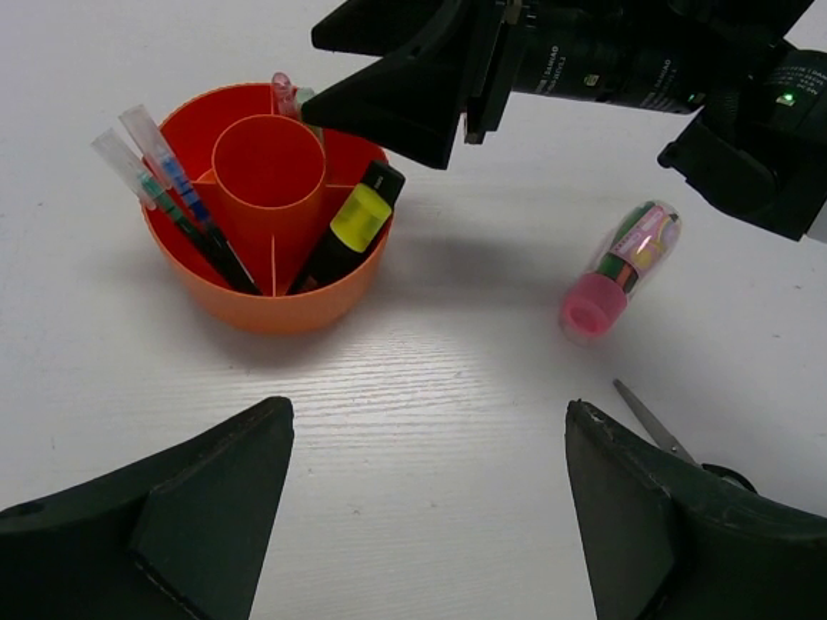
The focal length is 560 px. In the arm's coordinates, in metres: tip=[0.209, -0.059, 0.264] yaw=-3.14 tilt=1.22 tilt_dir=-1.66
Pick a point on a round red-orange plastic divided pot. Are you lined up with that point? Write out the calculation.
Round red-orange plastic divided pot: pixel (272, 185)
Spot straight below the gripper: (347, 488)
Error right in the image ≈ -0.065 m
Error up in the image ≈ 0.178 m
Image right, in the arm's axes = (cos(yaw), sin(yaw)) = (cos(-3.14), sin(-3.14)) = (-1.000, -0.002)
Image up, in the arm's axes = (-sin(yaw), cos(yaw)) = (0.002, -1.000)
Move = error right · image right + error up · image up = -0.065 · (-1.000, -0.002) + 0.178 · (0.002, -1.000) = (0.065, -0.178) m
Goal = tip + move = (0.209, -0.059) + (0.065, -0.178) = (0.274, -0.237) m
Length of the move = √(0.065² + (-0.178)²) = 0.189 m
Lined up (within 0.02 m)? 0.189 ≥ 0.02, so no
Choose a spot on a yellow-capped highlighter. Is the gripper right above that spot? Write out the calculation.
Yellow-capped highlighter: pixel (357, 225)
Spot straight below the gripper: (347, 488)
Error right in the image ≈ -0.012 m
Error up in the image ≈ 0.142 m
Image right, in the arm's axes = (cos(yaw), sin(yaw)) = (cos(-3.14), sin(-3.14)) = (-1.000, -0.002)
Image up, in the arm's axes = (-sin(yaw), cos(yaw)) = (0.002, -1.000)
Move = error right · image right + error up · image up = -0.012 · (-1.000, -0.002) + 0.142 · (0.002, -1.000) = (0.012, -0.142) m
Goal = tip + move = (0.209, -0.059) + (0.012, -0.142) = (0.221, -0.201) m
Length of the move = √(0.012² + (-0.142)²) = 0.143 m
Lined up (within 0.02 m)? 0.143 ≥ 0.02, so no
